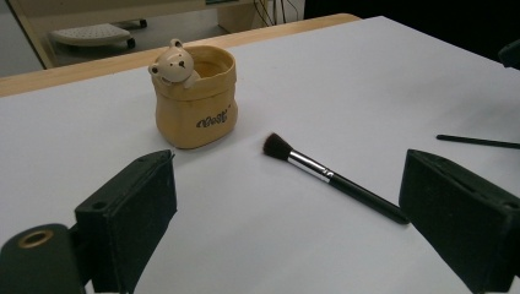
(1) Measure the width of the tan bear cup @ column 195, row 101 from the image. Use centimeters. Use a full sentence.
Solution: The estimated width of the tan bear cup @ column 195, row 101 is 7.2 centimeters.
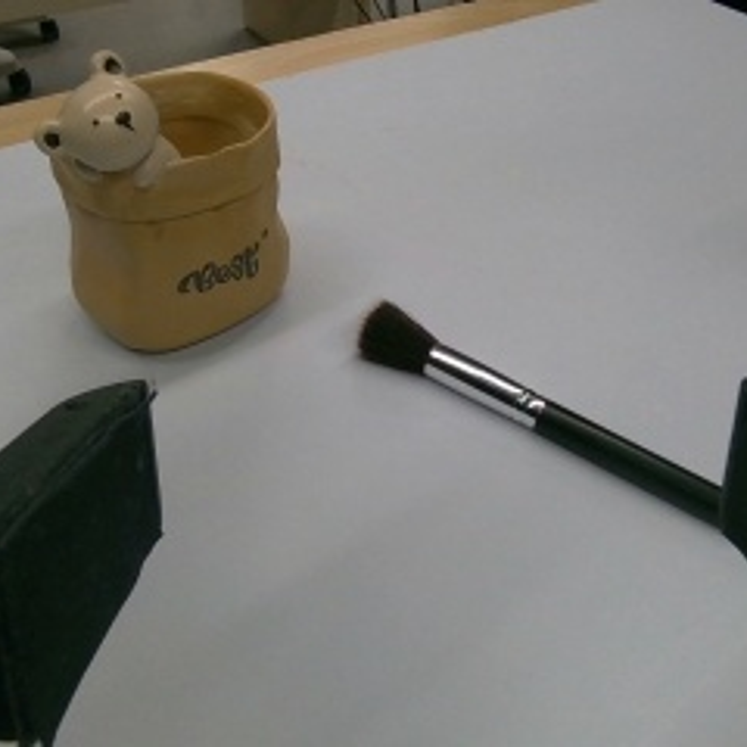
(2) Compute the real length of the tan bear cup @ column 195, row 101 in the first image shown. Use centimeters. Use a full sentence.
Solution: The object referred to as the tan bear cup @ column 195, row 101 in the first image shown is roughly 10.4 centimeters long.
